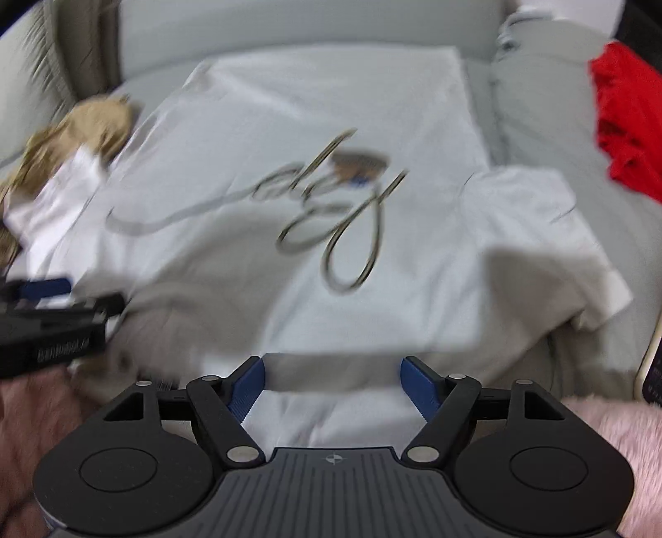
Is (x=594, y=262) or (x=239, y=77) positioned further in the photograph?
(x=239, y=77)

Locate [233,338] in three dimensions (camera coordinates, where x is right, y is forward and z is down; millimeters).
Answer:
(-56, 162, 27)

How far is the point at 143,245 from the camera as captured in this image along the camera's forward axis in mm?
203

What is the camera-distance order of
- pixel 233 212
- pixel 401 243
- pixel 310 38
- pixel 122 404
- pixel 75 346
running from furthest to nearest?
pixel 310 38 > pixel 233 212 > pixel 401 243 > pixel 75 346 > pixel 122 404

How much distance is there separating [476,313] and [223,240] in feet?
0.55

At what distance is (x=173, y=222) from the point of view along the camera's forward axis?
21.4cm

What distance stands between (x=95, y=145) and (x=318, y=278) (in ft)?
1.32

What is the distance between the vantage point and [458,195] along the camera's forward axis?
19.8 centimetres

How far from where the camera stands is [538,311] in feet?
0.49

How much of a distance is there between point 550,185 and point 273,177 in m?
0.24

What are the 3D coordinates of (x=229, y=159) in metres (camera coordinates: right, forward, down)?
(-0.098, 0.254, -0.122)

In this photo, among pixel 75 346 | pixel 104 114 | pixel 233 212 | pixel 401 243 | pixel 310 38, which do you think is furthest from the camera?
pixel 310 38

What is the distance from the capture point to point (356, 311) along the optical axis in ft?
0.53

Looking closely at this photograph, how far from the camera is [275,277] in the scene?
0.18 m

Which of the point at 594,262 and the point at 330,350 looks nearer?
the point at 330,350

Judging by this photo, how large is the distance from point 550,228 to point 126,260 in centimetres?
34.4

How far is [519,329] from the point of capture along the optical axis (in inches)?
5.77

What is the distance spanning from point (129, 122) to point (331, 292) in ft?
1.47

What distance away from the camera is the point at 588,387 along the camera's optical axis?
15.3 centimetres

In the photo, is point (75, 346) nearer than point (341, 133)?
Yes

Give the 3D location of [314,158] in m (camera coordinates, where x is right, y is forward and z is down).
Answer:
(-0.017, 0.242, -0.112)

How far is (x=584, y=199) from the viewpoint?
19.9 centimetres

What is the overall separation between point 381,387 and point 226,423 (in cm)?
9.5
